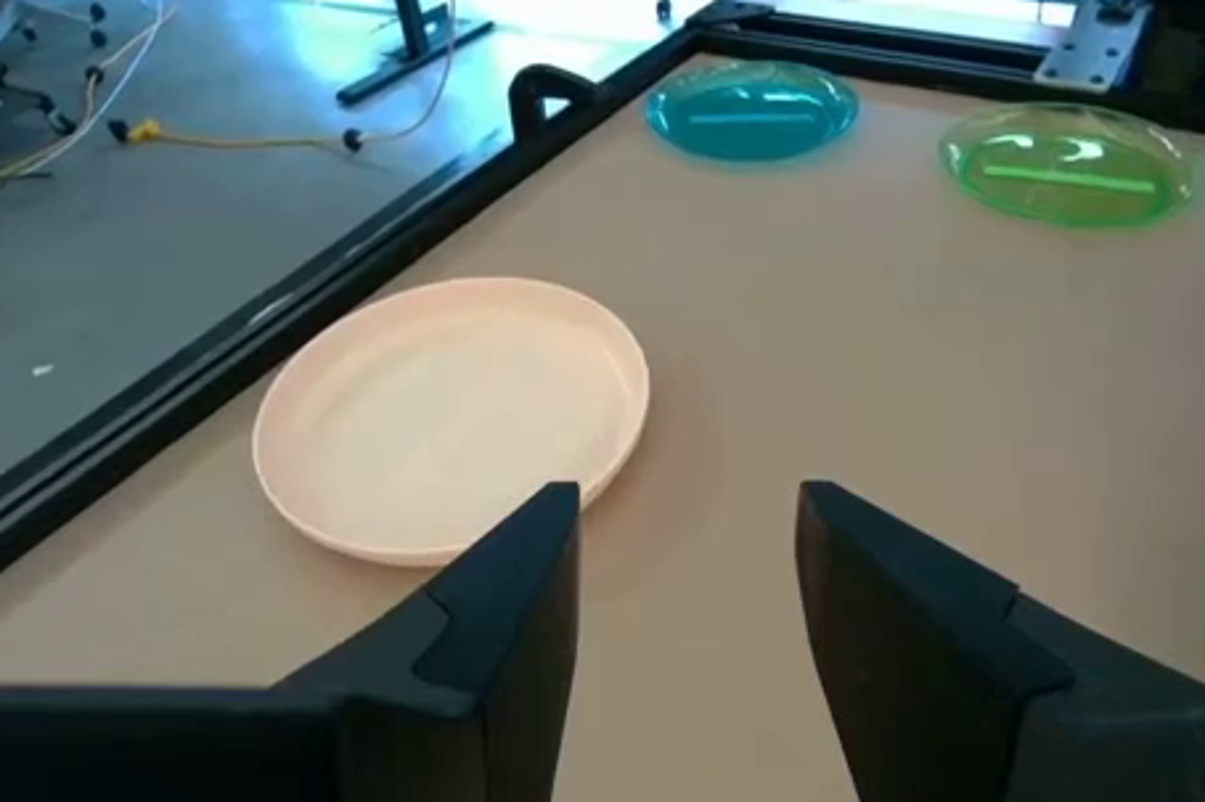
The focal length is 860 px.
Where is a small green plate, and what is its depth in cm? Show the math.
Location: (1065, 162)
Edge pixels: (946, 165), (1190, 165)
Size in the image = 1190 - 946 = 244 px
True size ~ 14.5 cm
Depth = focal length * true size / size in the image = 860 * 14.5 / 244 = 51.1 cm
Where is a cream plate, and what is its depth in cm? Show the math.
Location: (467, 395)
Edge pixels: (268, 491), (635, 339)
Size in the image = sqrt((635 - 268)**2 + (491 - 339)**2) = 397 px
True size ~ 18.4 cm
Depth = focal length * true size / size in the image = 860 * 18.4 / 397 = 39.9 cm
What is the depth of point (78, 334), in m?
2.034
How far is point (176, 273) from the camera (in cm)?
219.4
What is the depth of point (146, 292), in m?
2.144
